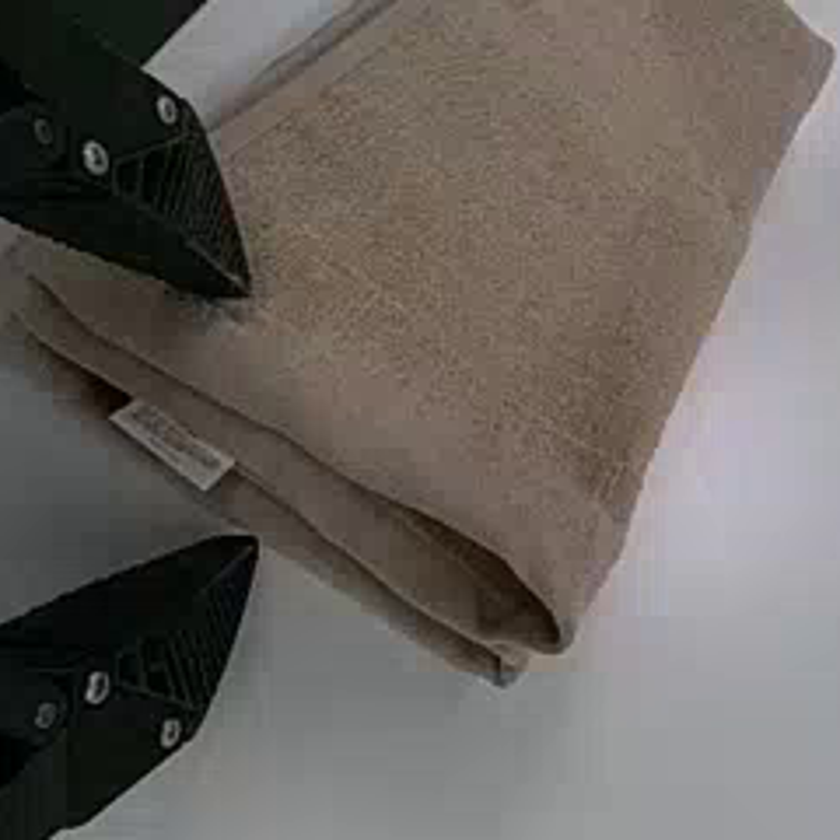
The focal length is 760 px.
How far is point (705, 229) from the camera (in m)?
0.311
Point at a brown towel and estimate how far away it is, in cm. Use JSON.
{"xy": [502, 159], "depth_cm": 26.7}
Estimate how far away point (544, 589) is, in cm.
20.2
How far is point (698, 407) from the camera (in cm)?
29.9
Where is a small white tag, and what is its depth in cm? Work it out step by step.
Position in the image: (145, 425)
Edges: (120, 410), (219, 476)
Apparent span = √((219 - 120)² + (476 - 410)²) = 119 px
True span ≈ 2.8 cm
Depth = focal length · true span / apparent span = 760 · 2.8 / 119 = 17.9 cm
